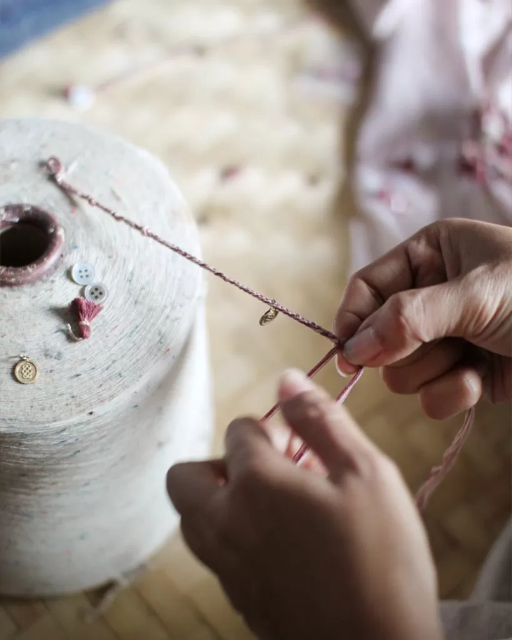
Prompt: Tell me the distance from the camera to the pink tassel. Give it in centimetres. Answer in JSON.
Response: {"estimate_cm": 47}

